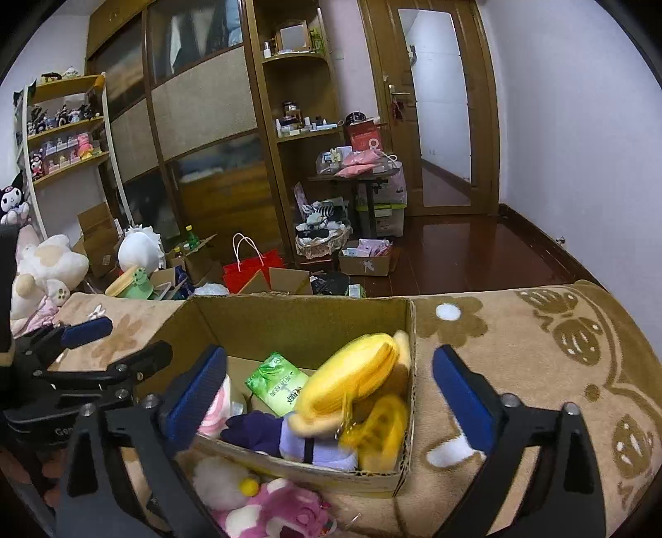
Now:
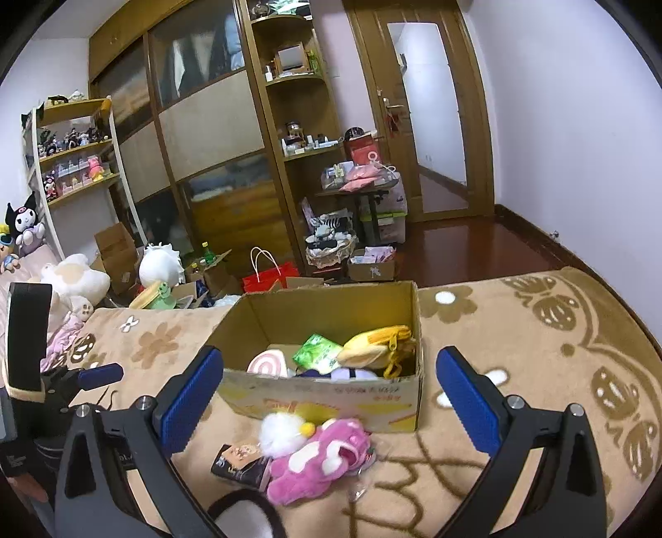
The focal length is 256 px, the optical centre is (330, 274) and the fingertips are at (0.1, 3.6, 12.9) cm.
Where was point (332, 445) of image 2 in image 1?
[273, 522]
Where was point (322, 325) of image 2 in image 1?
[287, 341]
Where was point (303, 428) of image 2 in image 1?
[243, 486]
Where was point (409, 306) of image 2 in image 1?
[402, 325]
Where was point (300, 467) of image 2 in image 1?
[236, 533]
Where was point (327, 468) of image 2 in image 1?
out of view
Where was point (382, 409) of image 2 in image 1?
[345, 484]
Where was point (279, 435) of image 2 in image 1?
[216, 483]
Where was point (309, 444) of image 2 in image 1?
[250, 506]
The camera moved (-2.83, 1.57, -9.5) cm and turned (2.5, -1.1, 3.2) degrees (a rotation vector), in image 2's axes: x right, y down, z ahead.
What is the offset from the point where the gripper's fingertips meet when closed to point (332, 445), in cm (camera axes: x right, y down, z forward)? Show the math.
Same point in image 1: (273, 522)
Lens distortion: too large to triangulate
Estimated depth ≈ 19.5 cm
Right of the camera ≈ 0.2 cm
Down from the camera ≈ 15.5 cm
From the fingertips = (right, down, depth) - fingertips = (0.2, 15.5, 19.5) - (0.1, 3.6, 12.9) = (0.1, 11.9, 6.6) cm
Between the fingers? no
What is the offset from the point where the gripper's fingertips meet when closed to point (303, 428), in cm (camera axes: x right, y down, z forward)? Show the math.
Same point in image 1: (243, 486)
Lens distortion: too large to triangulate
Estimated depth ≈ 23.0 cm
Right of the camera ≈ -2.8 cm
Down from the camera ≈ 15.9 cm
From the fingertips = (right, down, depth) - fingertips = (-2.8, 15.9, 23.0) - (0.1, 3.6, 12.9) = (-2.9, 12.3, 10.1) cm
Between the fingers? no
